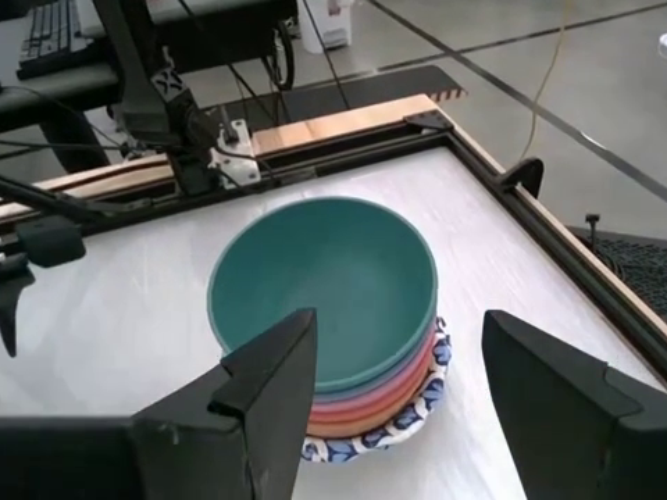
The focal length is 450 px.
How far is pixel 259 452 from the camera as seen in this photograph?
6.7cm

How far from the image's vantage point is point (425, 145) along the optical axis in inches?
26.56

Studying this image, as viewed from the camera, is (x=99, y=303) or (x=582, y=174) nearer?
(x=99, y=303)

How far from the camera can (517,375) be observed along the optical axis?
0.09 m

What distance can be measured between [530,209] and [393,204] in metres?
0.17

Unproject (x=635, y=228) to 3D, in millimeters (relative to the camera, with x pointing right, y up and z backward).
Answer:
(1196, 86, -1710)

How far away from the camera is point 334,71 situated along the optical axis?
279.1 cm

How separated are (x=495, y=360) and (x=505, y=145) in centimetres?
235.0

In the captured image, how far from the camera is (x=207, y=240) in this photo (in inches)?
22.88

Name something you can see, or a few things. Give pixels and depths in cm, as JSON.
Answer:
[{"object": "dark green bowl", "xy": [323, 289], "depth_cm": 36.2}]

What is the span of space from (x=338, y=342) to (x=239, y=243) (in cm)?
10.1

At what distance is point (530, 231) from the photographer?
0.52 m

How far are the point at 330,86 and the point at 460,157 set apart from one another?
2.15m

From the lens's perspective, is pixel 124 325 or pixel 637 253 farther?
pixel 637 253

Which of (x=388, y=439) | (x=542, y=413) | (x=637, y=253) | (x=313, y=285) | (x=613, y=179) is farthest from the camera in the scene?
(x=613, y=179)

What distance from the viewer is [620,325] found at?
1.375ft

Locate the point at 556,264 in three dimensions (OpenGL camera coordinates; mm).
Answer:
(248, -16, -487)

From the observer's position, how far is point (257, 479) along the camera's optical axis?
0.07 metres
